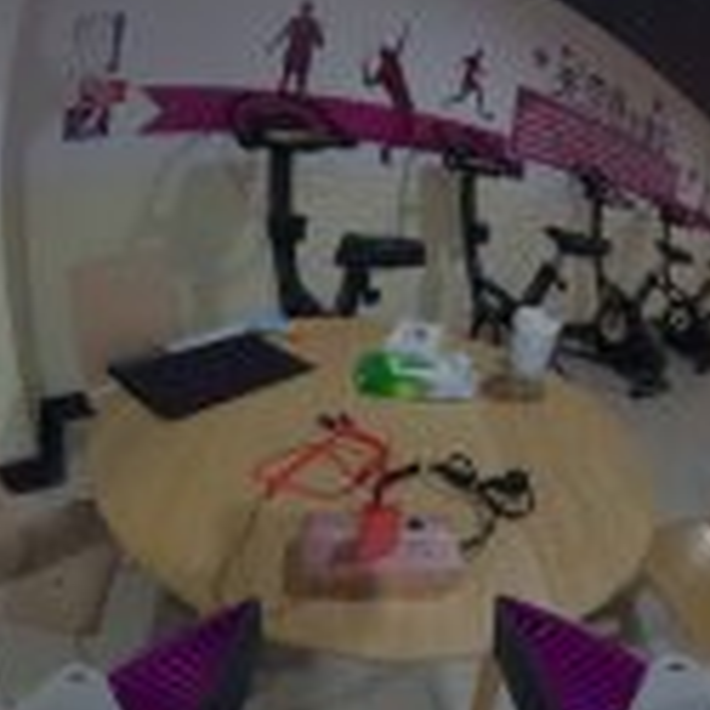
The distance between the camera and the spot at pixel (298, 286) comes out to 1.97 m.
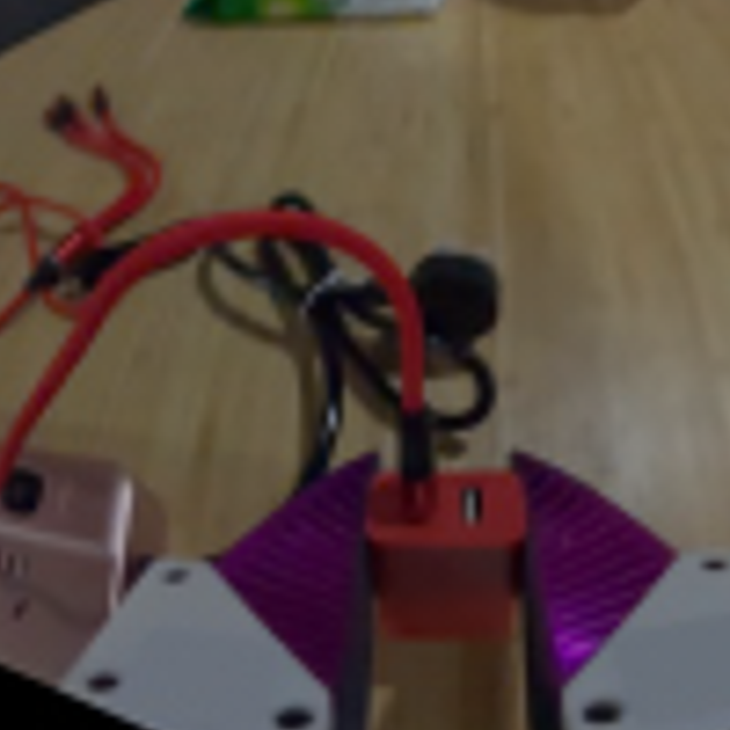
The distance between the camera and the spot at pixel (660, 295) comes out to 0.26 m.
